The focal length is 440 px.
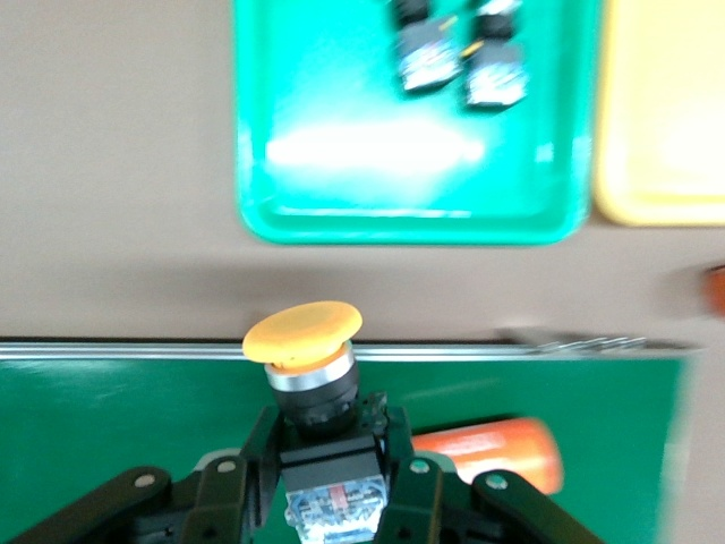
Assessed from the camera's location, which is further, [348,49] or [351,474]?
[348,49]

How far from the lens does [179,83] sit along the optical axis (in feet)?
1.02

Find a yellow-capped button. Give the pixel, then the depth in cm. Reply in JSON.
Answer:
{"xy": [304, 336], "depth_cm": 13.9}

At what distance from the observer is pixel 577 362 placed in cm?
29.2

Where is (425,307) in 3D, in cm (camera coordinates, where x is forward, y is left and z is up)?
(35.2, -4.8, -2.7)

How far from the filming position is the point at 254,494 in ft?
0.40

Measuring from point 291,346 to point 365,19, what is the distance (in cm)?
27.6

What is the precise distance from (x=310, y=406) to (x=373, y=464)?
0.087 ft

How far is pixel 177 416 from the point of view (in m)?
0.27

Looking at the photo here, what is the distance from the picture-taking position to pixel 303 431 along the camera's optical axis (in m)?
0.14

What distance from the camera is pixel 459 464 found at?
0.27m

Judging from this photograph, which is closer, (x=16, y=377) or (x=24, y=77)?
(x=16, y=377)

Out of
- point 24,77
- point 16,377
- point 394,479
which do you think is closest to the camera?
point 394,479

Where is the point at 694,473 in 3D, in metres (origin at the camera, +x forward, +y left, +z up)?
(0.395, -0.299, -0.181)

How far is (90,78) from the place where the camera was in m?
0.31

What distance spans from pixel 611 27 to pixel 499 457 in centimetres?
30.3

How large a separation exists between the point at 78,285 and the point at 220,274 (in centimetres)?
10.6

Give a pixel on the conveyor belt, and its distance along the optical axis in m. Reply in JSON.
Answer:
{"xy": [103, 431], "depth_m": 0.272}

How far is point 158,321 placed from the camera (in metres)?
0.34
